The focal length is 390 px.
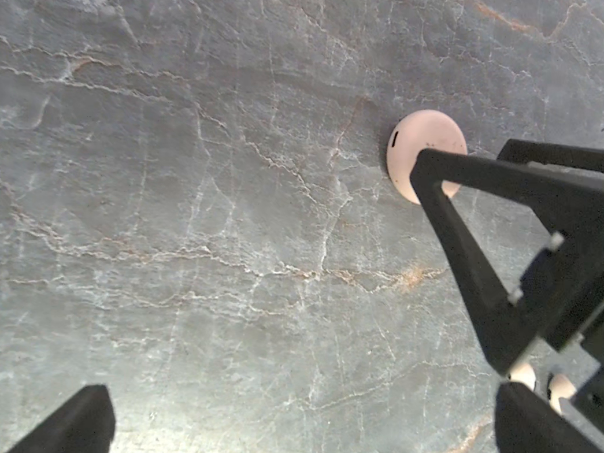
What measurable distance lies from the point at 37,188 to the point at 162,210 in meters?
0.047

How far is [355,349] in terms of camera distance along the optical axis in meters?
0.220

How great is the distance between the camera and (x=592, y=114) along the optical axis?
30.5 centimetres

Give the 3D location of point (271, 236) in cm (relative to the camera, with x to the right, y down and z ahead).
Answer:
(-1.5, 0.4, 19.2)

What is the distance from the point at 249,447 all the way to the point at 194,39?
18.1 centimetres

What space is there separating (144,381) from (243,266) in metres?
0.061

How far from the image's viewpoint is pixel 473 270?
0.474 ft

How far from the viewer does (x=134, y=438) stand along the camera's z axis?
17.3 centimetres

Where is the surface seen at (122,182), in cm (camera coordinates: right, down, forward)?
(-7.5, -1.7, 16.0)

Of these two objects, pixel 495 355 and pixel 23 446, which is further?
pixel 495 355

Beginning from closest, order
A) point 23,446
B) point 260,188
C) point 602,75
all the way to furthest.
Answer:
point 23,446 → point 260,188 → point 602,75

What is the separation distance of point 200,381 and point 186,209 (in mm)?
73

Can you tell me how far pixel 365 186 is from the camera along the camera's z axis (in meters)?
0.214

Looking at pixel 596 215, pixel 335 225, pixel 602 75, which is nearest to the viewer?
pixel 596 215

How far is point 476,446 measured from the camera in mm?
270

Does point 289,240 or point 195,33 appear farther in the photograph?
point 289,240

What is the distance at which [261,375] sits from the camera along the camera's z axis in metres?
0.196

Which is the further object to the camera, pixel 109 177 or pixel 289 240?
pixel 289 240

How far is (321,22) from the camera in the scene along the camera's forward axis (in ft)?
0.634

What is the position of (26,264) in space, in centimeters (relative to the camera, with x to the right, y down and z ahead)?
(-10.5, 1.3, 14.8)

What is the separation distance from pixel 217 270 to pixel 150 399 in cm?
5.8

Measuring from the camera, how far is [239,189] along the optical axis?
182 mm

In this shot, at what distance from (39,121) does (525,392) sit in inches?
6.91
